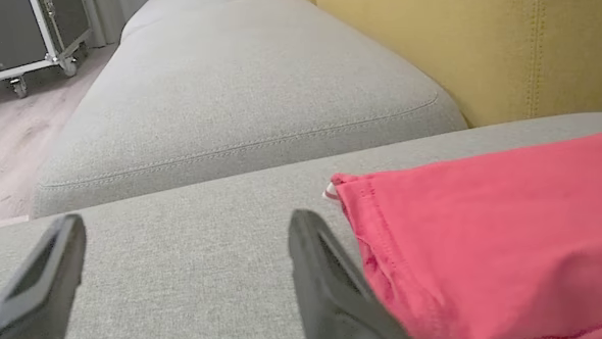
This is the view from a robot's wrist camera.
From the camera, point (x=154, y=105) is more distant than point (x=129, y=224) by 31.3 cm.
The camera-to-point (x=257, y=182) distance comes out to 42.0 cm.
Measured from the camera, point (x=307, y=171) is 43.0 cm away.
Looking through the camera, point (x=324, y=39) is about 87.3 cm away.
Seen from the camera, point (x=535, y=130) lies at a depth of 46.6 cm.
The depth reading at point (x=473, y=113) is 67.0 cm.
